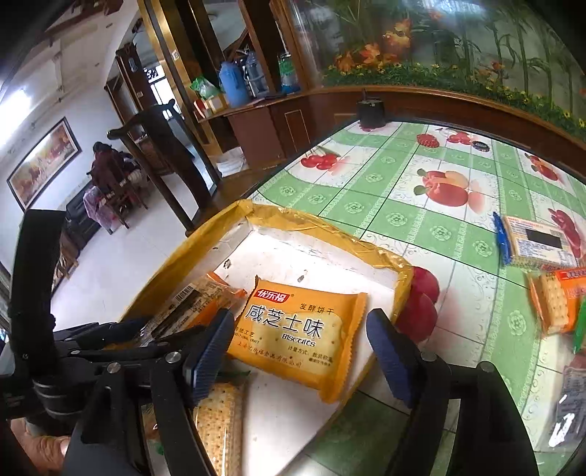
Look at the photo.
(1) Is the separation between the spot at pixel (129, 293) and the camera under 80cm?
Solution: No
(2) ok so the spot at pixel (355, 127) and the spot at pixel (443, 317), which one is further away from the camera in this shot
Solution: The spot at pixel (355, 127) sits farther back.
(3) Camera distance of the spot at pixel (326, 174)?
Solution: Roughly 30.9cm.
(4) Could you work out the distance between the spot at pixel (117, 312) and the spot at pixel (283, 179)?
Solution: Approximately 194.4cm.
